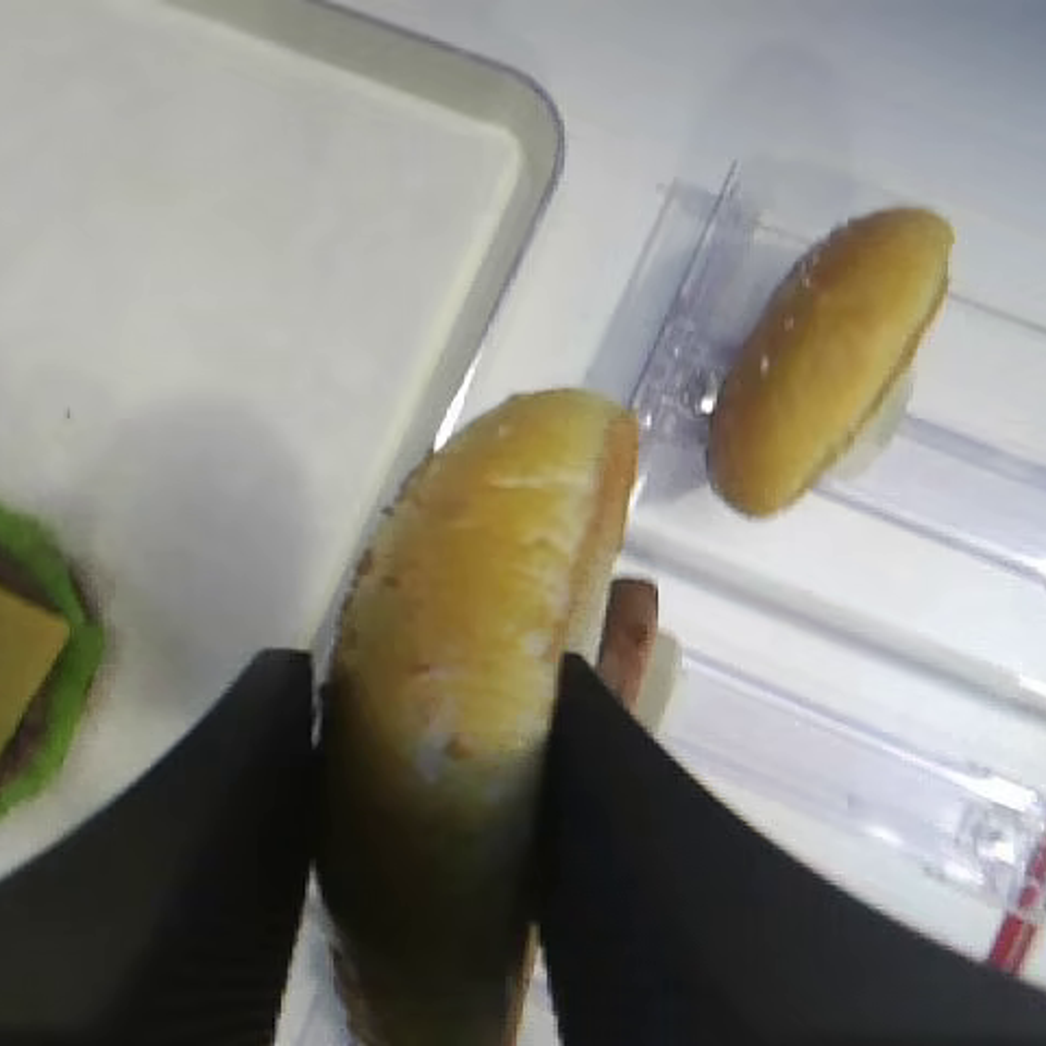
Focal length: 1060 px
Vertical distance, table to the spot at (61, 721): 2.4 centimeters.
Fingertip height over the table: 23.2 centimeters.
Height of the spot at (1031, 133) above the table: 0.0 centimeters.
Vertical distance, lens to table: 35.5 centimeters.
